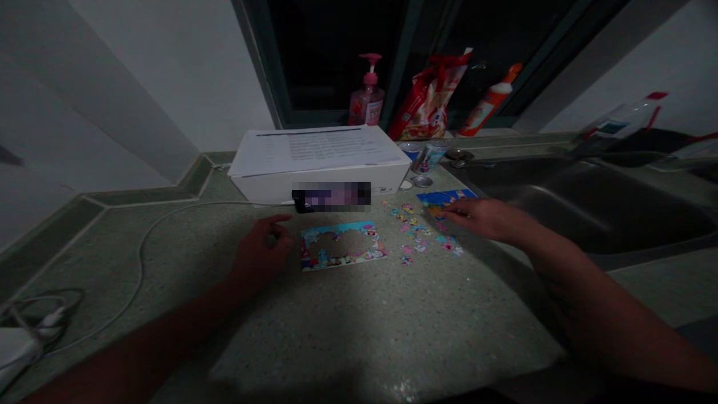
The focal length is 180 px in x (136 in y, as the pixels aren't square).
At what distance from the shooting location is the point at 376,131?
0.456 meters

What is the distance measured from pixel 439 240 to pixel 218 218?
1.520 feet

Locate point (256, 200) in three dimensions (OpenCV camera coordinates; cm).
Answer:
(-21.4, -0.5, 35.2)

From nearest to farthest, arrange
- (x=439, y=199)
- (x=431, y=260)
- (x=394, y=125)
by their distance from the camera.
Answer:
(x=431, y=260), (x=439, y=199), (x=394, y=125)

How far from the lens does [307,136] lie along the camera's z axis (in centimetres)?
41.2

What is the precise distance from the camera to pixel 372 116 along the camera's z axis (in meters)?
0.497

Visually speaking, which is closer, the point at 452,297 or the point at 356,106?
the point at 452,297

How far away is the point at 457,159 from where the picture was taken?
55.1 centimetres

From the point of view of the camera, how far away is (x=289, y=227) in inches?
13.92

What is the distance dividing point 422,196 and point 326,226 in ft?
0.848

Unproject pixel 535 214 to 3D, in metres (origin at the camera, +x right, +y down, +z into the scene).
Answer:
(0.681, 0.062, 0.734)

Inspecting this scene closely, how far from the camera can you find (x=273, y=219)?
0.937 ft

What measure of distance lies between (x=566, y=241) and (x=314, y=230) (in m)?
0.367

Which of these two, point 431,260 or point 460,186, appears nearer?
point 431,260

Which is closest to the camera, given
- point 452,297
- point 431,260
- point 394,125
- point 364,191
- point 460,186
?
point 452,297

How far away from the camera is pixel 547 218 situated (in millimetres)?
728

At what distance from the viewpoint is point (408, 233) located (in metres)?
0.370

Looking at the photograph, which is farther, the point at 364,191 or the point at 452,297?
the point at 364,191

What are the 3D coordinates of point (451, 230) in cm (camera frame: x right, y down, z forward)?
(19.1, 7.9, 38.4)

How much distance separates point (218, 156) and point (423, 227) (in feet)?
2.007

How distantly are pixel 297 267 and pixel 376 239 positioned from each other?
0.518 feet

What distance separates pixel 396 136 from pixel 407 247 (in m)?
0.474

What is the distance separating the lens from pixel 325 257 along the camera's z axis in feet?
1.040
